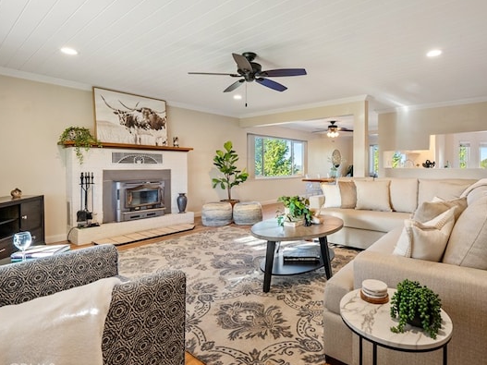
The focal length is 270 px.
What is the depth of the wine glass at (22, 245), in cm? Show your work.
Endpoints: (22, 231), (22, 261)
Physical size ≈ 21.1 cm
Apparent size = 261 - 231 = 30 px
Depth = focal length · physical size / apparent size = 270 · 21.1 / 30 = 189.9 cm
